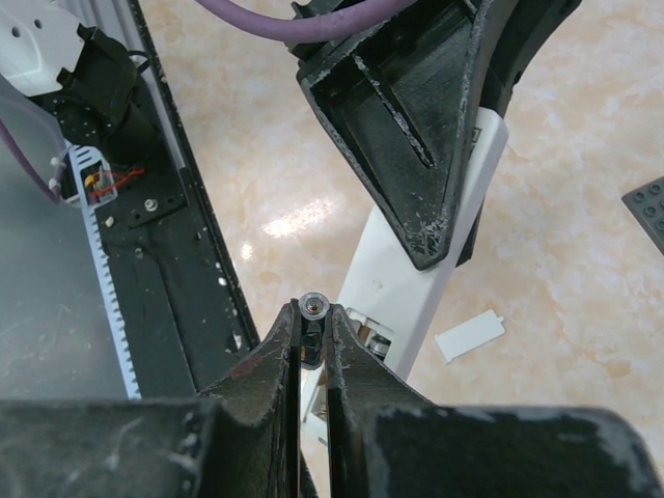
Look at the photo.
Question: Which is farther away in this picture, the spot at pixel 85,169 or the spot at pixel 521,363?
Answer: the spot at pixel 85,169

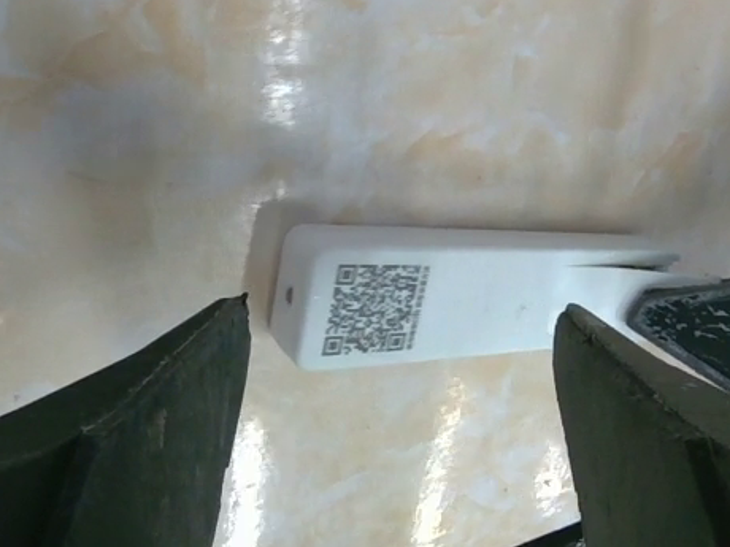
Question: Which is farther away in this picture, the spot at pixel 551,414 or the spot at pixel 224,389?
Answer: the spot at pixel 551,414

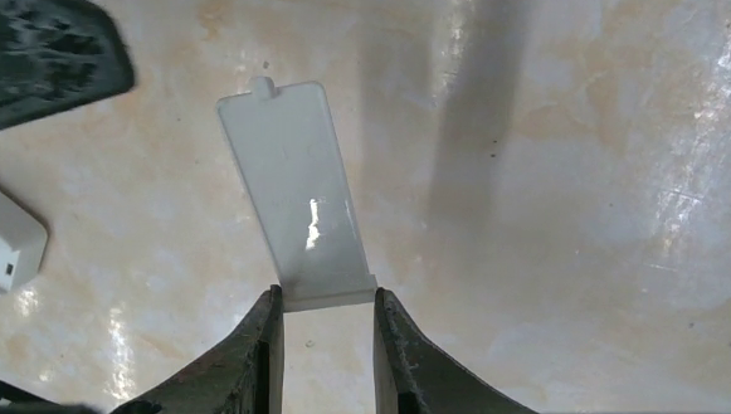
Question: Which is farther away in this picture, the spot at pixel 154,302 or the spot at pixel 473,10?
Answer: the spot at pixel 154,302

